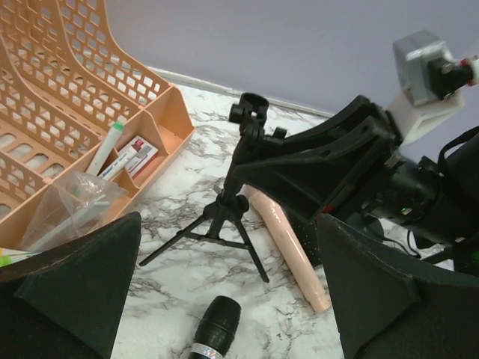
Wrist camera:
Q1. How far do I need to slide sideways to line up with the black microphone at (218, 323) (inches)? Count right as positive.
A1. -0.8

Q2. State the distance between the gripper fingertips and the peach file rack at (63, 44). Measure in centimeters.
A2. 37.5

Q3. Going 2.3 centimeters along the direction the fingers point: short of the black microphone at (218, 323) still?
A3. No

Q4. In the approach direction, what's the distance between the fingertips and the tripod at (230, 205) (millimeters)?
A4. 92

